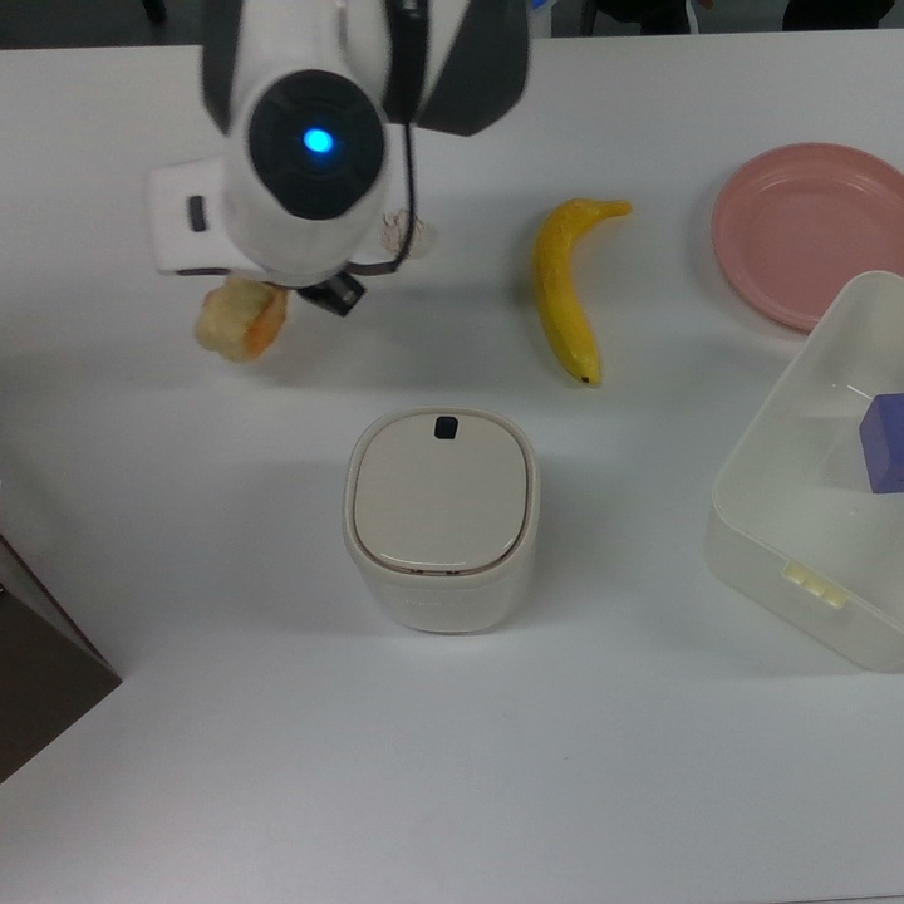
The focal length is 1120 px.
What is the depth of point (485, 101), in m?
0.63
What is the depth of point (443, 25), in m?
0.60
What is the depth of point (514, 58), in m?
0.62
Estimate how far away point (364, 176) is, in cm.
56.3
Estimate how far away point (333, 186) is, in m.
0.56
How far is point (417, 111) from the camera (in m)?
0.63
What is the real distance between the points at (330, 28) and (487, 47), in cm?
8.6
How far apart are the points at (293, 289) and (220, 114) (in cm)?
17.8
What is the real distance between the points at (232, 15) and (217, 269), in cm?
15.7
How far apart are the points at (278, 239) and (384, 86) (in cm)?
10.4
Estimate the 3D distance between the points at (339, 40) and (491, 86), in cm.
8.5
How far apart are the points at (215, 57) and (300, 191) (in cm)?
9.9
